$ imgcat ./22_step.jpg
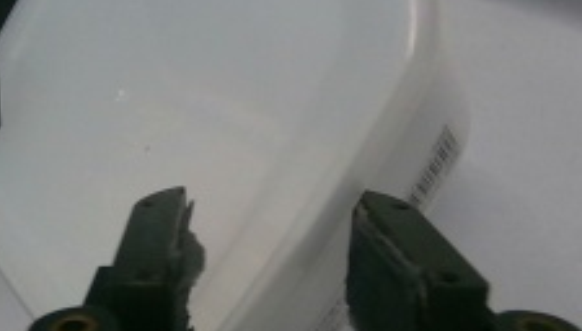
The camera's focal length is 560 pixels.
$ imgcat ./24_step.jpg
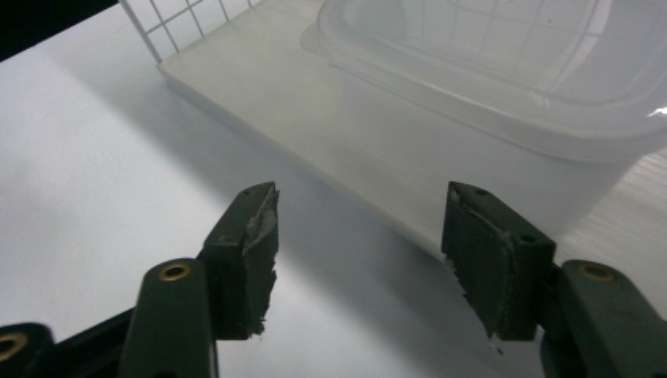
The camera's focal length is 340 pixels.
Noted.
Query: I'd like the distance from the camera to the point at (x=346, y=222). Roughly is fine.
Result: 17 cm
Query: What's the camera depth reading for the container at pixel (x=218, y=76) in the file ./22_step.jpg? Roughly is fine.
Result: 12 cm
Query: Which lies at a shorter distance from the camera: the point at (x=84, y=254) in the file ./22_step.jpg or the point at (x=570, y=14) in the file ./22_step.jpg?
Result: the point at (x=84, y=254) in the file ./22_step.jpg
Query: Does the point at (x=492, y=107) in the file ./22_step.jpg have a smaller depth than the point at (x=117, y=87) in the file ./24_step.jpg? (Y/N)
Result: Y
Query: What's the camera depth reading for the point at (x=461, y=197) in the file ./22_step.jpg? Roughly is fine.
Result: 17 cm
